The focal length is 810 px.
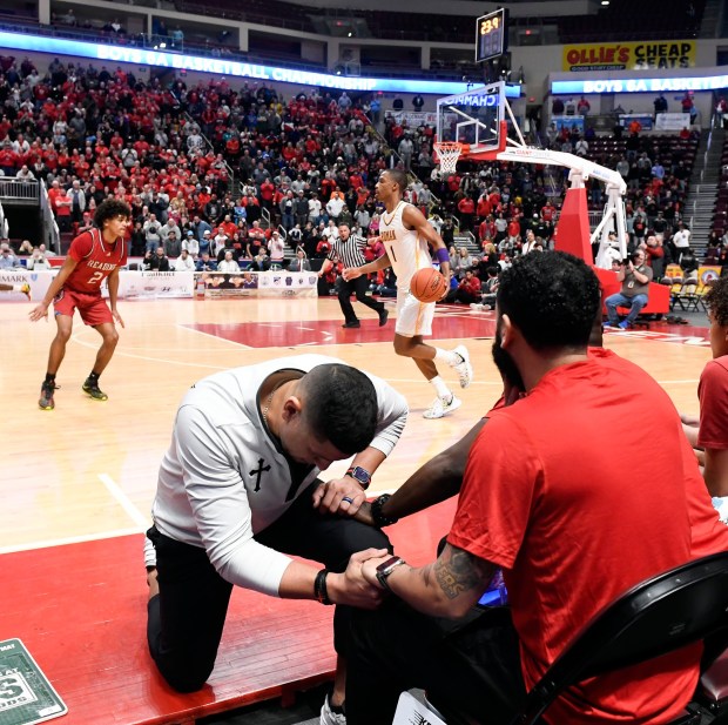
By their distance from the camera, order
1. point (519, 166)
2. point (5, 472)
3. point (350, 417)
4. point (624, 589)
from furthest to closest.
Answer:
point (519, 166) → point (5, 472) → point (350, 417) → point (624, 589)

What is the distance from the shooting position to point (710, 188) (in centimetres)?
2931

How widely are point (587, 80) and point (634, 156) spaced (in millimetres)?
6315

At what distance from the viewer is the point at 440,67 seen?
3747 cm

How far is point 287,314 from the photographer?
47.5 ft

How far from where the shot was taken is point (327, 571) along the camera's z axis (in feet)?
6.84

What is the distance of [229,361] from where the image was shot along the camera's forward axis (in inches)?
347

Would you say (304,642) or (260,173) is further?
(260,173)

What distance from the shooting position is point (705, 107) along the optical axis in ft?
112

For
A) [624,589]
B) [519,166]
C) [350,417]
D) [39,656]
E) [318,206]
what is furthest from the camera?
[519,166]

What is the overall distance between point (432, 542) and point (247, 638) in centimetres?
110

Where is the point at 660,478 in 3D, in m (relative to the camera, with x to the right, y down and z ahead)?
(0.59, 0.23, 1.60)

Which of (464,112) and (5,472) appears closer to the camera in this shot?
(5,472)

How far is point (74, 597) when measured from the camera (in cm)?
310

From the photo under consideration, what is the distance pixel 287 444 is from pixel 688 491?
101 centimetres

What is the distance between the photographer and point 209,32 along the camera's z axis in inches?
1353

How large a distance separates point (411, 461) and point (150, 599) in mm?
2699

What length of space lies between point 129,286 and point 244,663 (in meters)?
15.2

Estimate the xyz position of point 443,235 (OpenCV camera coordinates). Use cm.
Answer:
(222, -355, 2255)

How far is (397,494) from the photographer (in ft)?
8.32

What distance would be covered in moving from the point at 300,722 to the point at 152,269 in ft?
52.7

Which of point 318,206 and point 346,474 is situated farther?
point 318,206

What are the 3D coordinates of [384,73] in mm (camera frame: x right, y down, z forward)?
(912, -12826, 35781)
